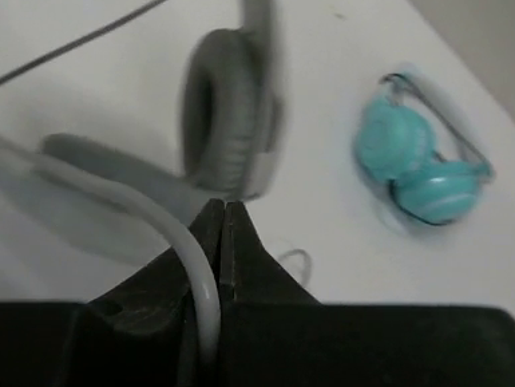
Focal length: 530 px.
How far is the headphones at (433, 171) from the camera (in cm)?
57.0
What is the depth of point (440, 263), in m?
0.596
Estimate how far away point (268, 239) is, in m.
0.502
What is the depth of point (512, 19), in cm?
68.8
